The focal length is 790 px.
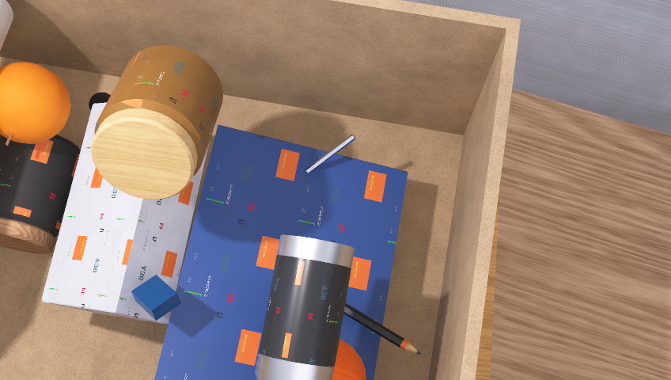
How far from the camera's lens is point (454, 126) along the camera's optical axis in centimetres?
79.6

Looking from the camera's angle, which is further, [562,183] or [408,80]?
[562,183]

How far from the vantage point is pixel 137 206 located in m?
0.650

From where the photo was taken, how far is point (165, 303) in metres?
0.623

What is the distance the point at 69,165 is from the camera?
746 millimetres

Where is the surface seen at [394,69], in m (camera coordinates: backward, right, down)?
(-0.704, 0.052, -0.107)

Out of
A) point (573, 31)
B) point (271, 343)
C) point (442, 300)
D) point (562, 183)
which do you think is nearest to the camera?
point (271, 343)

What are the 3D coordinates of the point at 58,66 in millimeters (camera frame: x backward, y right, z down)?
(-839, -293, -130)

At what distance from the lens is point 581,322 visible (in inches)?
29.85

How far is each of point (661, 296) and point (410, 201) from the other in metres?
0.258

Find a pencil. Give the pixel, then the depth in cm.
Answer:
[379, 329], 67.4 cm

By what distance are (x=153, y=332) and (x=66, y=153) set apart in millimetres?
187

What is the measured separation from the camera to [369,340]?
69.6 cm

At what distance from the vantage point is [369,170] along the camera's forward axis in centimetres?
73.9

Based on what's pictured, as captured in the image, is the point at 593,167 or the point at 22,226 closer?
the point at 22,226

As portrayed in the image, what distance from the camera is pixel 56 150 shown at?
73.6 cm

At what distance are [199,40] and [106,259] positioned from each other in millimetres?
215

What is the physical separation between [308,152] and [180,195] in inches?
4.94
